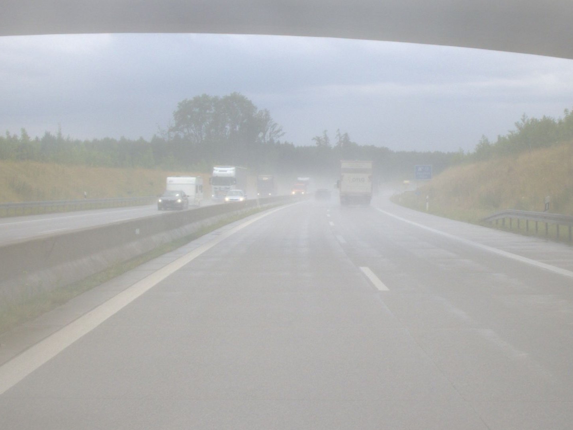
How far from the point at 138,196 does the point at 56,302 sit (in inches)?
541

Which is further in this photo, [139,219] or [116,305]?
[139,219]

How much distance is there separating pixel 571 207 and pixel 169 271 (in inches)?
919

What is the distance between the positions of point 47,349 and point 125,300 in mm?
5452

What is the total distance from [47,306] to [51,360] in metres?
4.07

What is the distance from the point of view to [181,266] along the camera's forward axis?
25707 mm

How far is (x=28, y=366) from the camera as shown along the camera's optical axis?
458 inches

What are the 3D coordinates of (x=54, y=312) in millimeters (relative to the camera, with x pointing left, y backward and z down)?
(2764, -16318, 1149)

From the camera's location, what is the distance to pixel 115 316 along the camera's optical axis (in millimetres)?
15957

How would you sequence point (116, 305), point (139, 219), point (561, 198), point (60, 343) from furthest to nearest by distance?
point (561, 198) > point (139, 219) > point (116, 305) > point (60, 343)

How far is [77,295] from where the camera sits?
17986mm

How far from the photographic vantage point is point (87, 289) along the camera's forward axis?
19.6 m

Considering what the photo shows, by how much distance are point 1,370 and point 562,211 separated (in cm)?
3547

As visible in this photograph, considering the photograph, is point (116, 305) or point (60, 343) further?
point (116, 305)

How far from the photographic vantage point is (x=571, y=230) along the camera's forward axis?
44.9 metres

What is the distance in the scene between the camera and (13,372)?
36.6 feet

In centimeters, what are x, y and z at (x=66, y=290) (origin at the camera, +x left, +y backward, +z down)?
(290, -1808, 99)

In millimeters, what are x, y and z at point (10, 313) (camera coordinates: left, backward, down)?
(2920, -14473, 1036)

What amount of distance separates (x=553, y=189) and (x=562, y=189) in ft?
1.15

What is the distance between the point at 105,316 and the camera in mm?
15876

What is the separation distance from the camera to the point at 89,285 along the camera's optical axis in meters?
20.3

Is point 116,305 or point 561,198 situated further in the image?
point 561,198

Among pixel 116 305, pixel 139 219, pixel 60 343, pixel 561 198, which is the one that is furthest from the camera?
pixel 561 198
